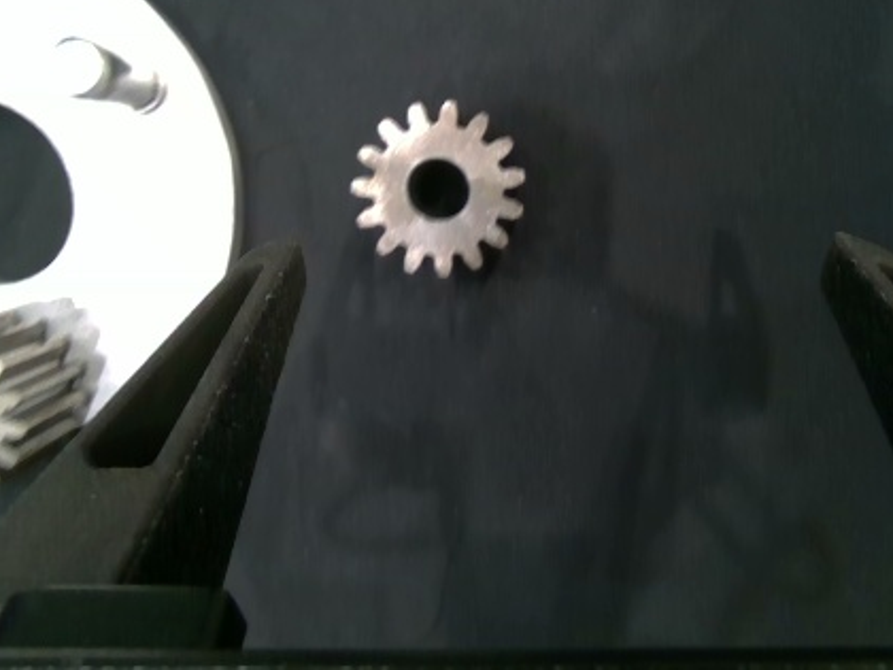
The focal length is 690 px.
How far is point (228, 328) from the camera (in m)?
0.100
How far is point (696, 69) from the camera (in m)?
0.185
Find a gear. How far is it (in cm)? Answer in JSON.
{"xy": [441, 232], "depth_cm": 16.8}
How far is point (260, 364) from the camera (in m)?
0.102
